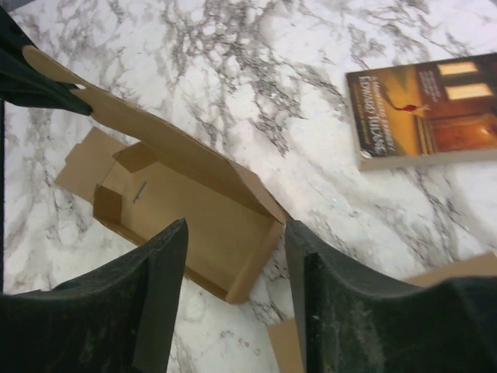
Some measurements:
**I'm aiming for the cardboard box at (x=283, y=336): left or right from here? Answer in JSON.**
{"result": "right"}

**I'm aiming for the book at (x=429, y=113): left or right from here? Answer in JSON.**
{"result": "right"}

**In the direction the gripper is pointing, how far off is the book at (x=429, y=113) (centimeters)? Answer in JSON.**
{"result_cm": 18.5}

